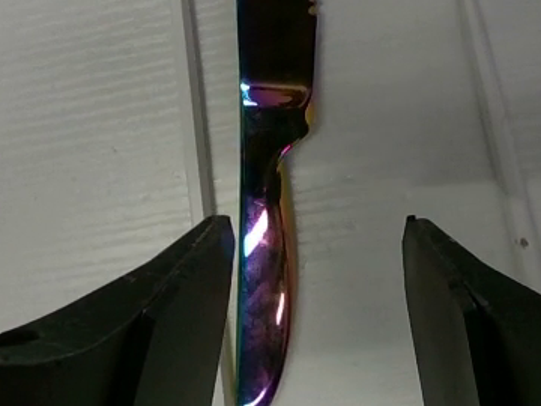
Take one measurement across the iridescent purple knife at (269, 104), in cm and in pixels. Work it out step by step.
Physical size ≈ 1.8 cm
Opposite edges: (240, 104), (310, 104)
Apparent size = 310 - 240 = 70 px
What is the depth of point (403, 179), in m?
0.162
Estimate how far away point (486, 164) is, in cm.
15.9
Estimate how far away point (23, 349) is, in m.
0.066
